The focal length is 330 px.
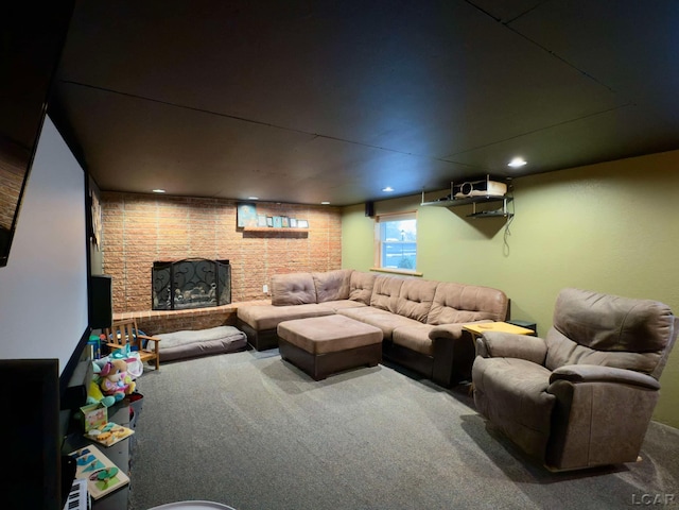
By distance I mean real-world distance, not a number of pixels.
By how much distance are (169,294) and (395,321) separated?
3.24 metres

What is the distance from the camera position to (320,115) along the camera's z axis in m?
1.85

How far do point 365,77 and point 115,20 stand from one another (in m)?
0.90

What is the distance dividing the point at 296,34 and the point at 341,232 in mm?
5374

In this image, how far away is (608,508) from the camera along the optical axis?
176 centimetres

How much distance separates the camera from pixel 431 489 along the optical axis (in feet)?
6.24

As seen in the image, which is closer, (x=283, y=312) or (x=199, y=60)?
(x=199, y=60)

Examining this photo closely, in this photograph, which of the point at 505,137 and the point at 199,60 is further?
the point at 505,137

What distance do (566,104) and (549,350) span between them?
1.94 meters

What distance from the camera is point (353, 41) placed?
1.17 m

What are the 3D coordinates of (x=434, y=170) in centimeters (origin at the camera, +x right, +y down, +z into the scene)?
(94, -83, 329)

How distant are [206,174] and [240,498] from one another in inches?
111

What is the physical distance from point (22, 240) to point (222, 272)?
408cm

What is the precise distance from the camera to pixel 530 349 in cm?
271

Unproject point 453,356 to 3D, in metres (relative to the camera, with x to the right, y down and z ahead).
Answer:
(1.09, 0.97, 3.18)

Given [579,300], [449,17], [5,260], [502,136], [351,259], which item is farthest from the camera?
[351,259]

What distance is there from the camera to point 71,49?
1192mm

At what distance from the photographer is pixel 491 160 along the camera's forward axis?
9.50ft

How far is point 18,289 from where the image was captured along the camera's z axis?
3.79 feet

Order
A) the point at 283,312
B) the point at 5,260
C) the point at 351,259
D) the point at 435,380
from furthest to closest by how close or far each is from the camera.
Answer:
the point at 351,259 → the point at 283,312 → the point at 435,380 → the point at 5,260

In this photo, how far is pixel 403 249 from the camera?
5.39 metres

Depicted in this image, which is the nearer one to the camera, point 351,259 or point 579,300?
point 579,300

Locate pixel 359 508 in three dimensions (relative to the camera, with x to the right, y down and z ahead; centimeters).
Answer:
(10, 135, 177)
